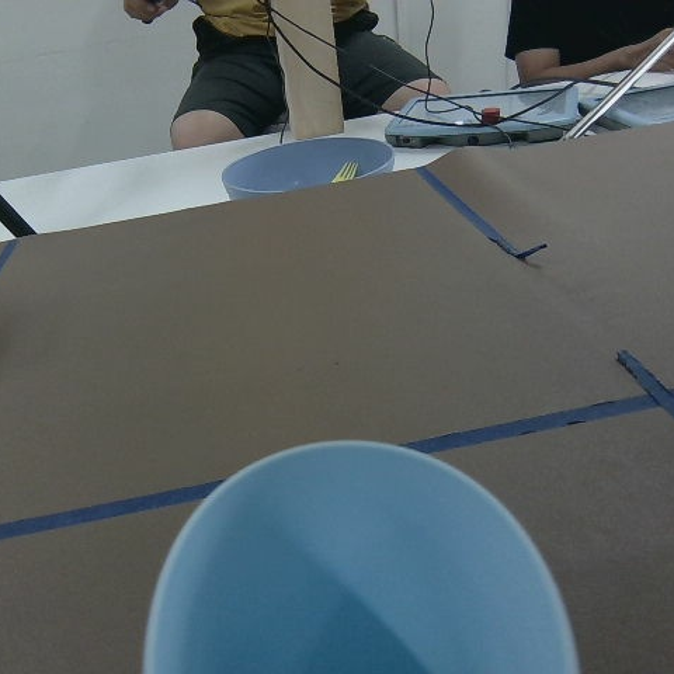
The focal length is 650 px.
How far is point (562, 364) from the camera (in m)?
0.342
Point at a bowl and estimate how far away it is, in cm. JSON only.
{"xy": [296, 164], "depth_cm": 80.7}
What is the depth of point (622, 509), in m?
0.256
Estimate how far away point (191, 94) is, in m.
1.346
